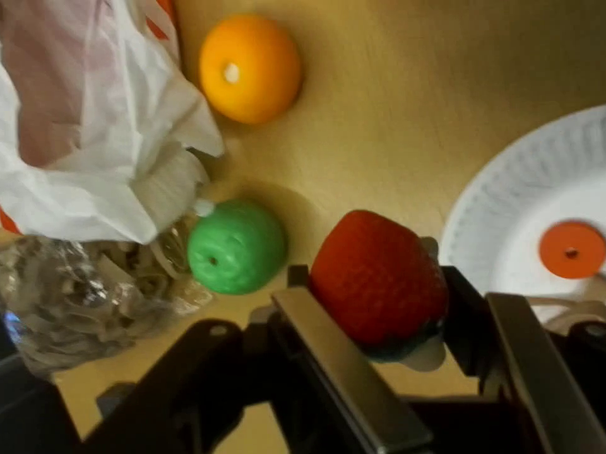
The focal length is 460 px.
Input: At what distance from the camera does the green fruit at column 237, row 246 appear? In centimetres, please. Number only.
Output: 35.2
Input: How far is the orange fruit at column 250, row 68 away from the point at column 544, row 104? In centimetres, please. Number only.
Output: 19.0
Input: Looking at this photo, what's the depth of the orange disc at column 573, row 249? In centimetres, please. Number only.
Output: 30.1
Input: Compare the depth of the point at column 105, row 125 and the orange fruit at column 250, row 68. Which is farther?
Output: point at column 105, row 125
